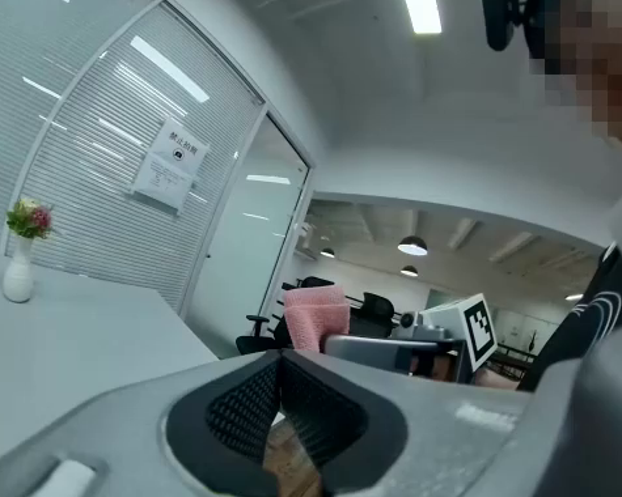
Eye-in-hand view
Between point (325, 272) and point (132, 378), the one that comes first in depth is point (132, 378).
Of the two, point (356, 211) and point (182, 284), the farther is point (356, 211).
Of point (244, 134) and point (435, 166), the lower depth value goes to point (244, 134).
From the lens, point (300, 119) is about 1.92 m away.
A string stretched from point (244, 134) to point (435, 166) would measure 1.90 m.
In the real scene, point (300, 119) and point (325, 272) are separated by 4.58 m, point to point.
